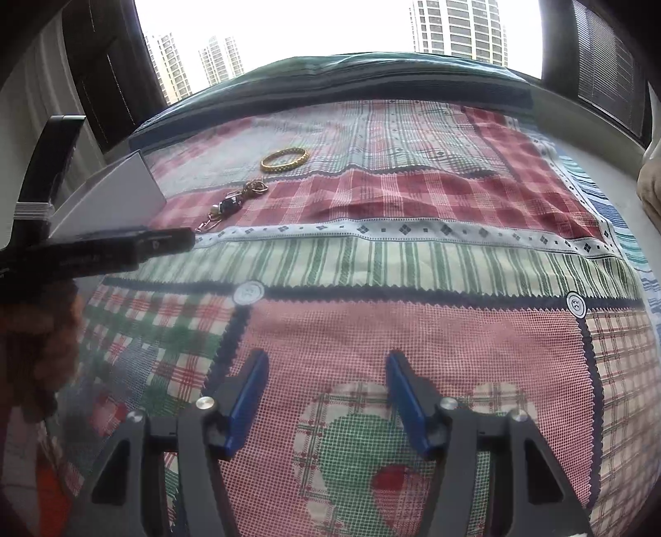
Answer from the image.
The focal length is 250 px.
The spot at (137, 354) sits 15 cm from the camera.
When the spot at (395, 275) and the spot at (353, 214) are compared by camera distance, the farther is the spot at (353, 214).
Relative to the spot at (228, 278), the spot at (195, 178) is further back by 15 cm.
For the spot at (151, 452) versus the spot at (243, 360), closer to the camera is the spot at (151, 452).
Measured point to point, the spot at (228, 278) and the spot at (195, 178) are 26 cm apart.
